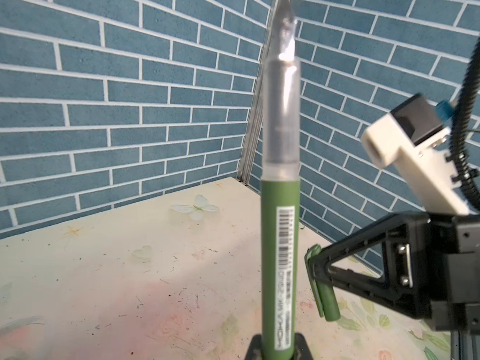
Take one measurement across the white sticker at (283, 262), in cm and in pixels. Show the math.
Physical span: about 4.4 cm
Opposite edges: (282, 350), (285, 206)
Span in pixels = sqrt((285 - 282)^2 + (350 - 206)^2) = 144 px
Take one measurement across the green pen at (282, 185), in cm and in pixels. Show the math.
Physical span: about 1.1 cm
Opposite edges: (261, 185), (299, 185)
Span in pixels = 299 - 261 = 38 px
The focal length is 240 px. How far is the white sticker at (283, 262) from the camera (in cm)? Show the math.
Distance from the camera = focal length * physical span / span in pixels = 240 * 4.4 / 144 = 7.3 cm
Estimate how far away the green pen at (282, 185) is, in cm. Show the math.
Distance from the camera = focal length * physical span / span in pixels = 240 * 1.1 / 38 = 6.9 cm
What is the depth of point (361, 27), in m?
0.56
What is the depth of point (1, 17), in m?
0.31
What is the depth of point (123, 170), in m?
0.52
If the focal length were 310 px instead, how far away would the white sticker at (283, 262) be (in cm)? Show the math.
Distance from the camera = focal length * physical span / span in pixels = 310 * 4.4 / 144 = 9.5 cm
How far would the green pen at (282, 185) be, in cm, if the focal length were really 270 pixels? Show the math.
Distance from the camera = focal length * physical span / span in pixels = 270 * 1.1 / 38 = 7.8 cm
